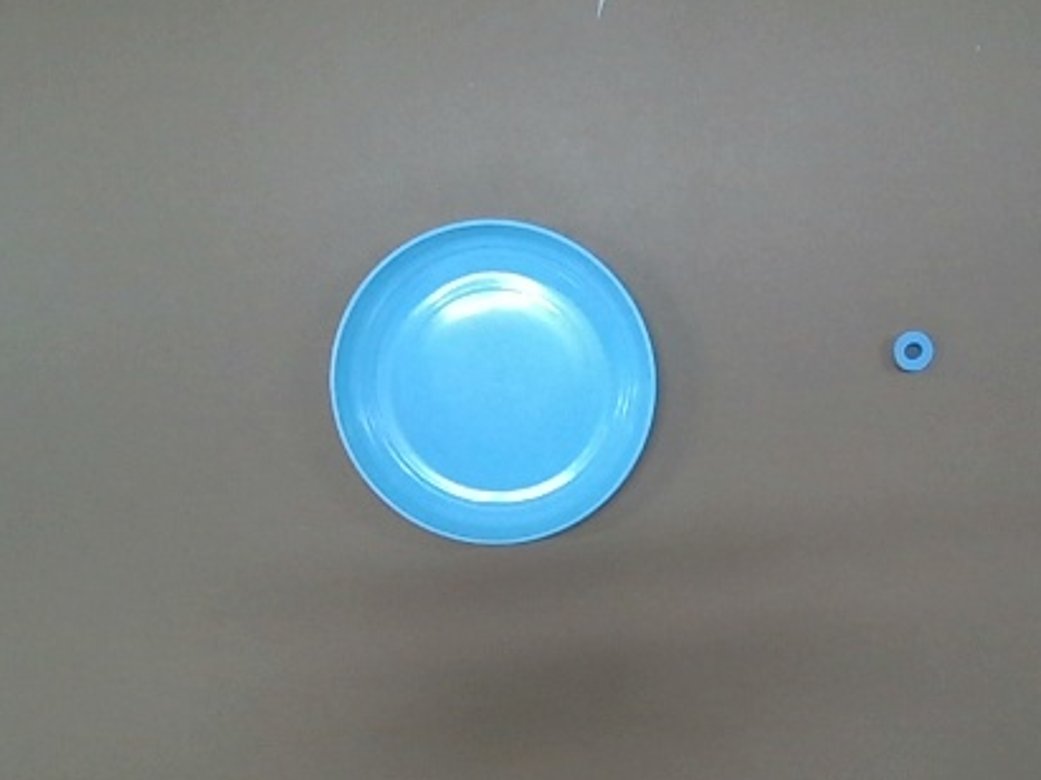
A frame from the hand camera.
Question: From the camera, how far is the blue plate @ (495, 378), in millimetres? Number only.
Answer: 615

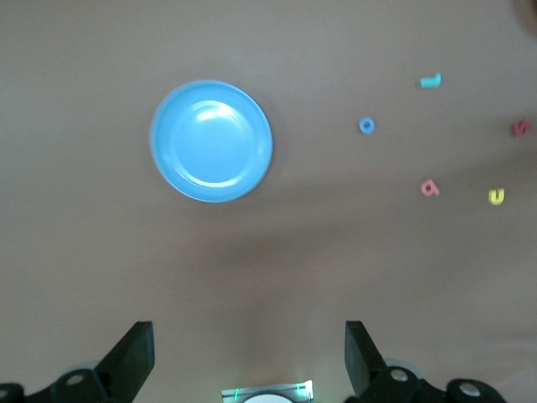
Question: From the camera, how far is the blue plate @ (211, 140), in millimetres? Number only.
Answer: 552

